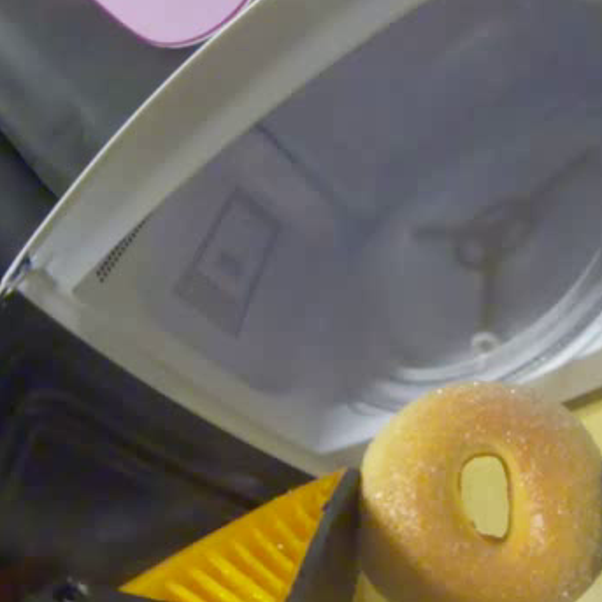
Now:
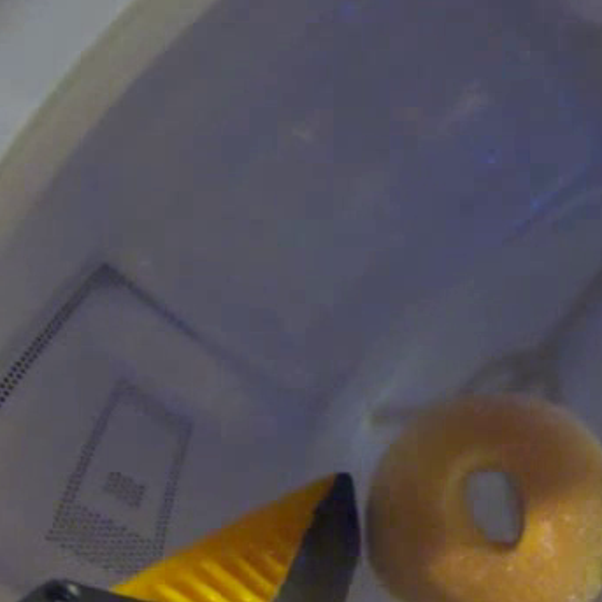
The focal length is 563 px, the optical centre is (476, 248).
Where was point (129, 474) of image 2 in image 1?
[233, 255]
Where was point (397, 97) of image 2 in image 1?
[467, 18]
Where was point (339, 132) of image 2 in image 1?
[422, 39]
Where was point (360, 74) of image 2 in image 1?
[442, 1]
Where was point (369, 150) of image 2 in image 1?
[442, 52]
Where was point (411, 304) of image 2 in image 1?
[454, 162]
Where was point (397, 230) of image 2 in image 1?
[453, 110]
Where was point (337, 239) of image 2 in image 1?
[410, 111]
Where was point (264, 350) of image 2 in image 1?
[346, 180]
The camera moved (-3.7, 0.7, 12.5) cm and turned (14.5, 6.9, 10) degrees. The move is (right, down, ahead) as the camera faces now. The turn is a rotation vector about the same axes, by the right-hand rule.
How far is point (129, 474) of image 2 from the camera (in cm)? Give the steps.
Match in image 1: (233, 255)
Lens distortion: too large to triangulate
Depth by eye ≈ 18.5 cm
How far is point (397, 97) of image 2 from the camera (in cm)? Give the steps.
Match in image 1: (467, 18)
Lens distortion: too large to triangulate
Depth by eye ≈ 27.5 cm
